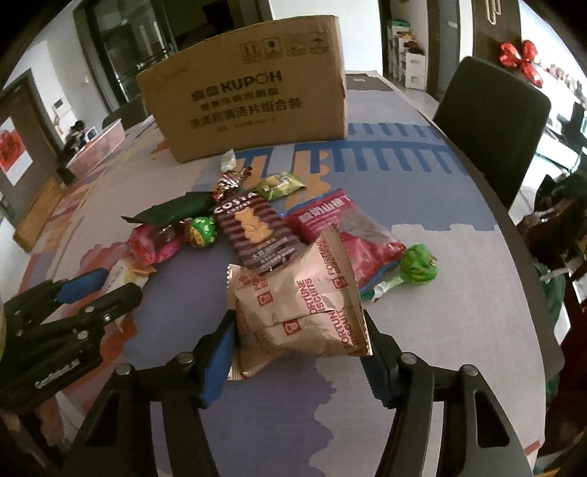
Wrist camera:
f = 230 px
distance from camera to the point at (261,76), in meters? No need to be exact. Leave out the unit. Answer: 0.17
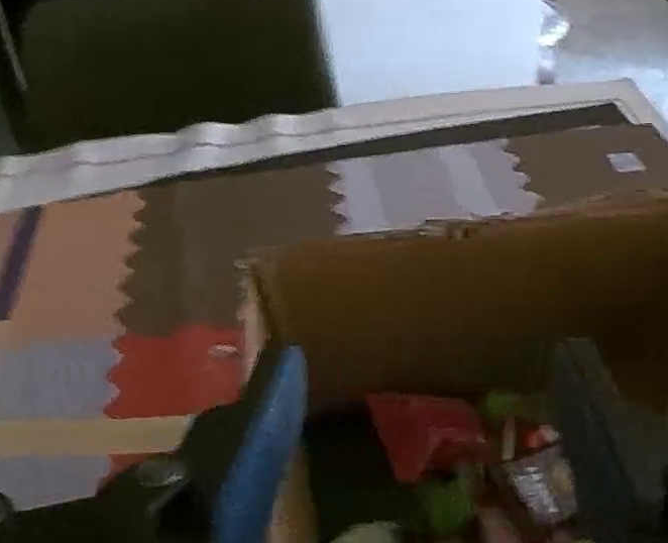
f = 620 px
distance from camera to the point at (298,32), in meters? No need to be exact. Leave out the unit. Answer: 0.66
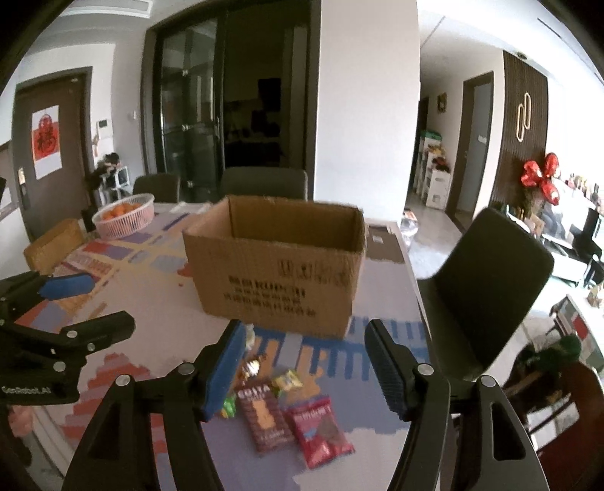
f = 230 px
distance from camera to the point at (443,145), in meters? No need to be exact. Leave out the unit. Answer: 3.01
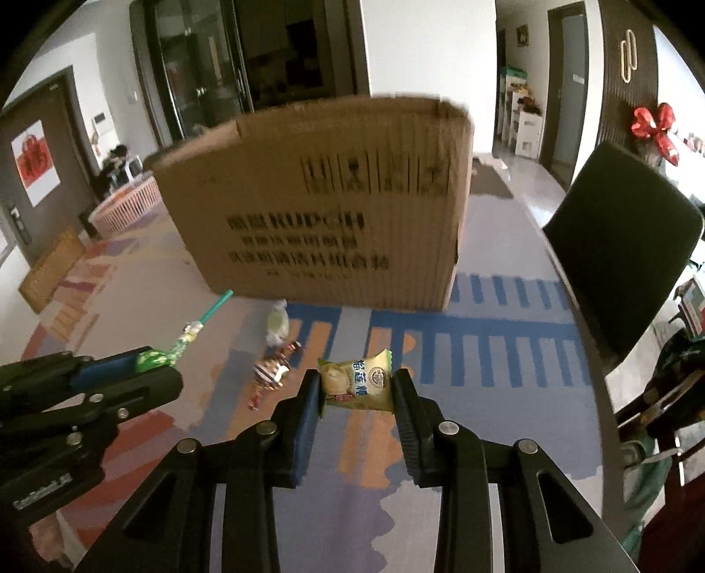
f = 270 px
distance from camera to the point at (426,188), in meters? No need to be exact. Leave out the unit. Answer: 0.14
